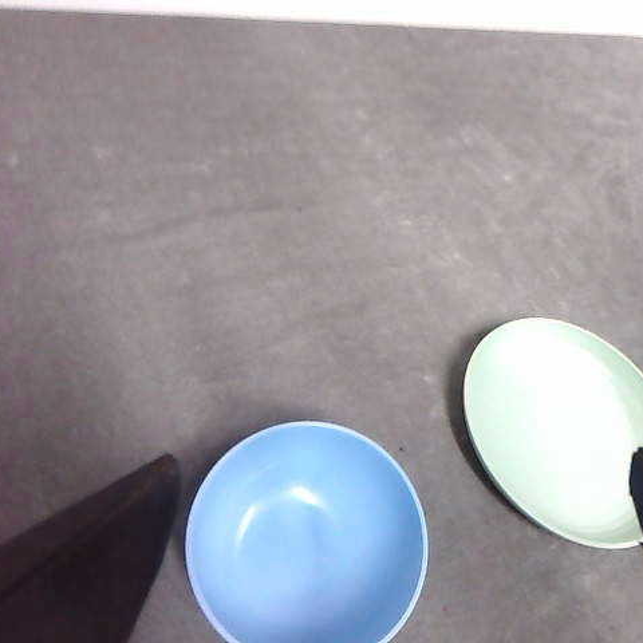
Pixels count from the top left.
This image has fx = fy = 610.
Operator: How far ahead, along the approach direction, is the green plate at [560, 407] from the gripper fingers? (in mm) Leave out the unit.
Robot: 361
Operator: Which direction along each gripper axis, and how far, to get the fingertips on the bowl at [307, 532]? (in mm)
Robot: left: 67, then down: 197, then forward: 220
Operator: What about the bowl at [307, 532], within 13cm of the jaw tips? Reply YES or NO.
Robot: NO
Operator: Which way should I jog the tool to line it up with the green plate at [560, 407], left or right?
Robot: right
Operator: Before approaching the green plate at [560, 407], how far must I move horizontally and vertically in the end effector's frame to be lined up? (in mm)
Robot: right: 131, then down: 182
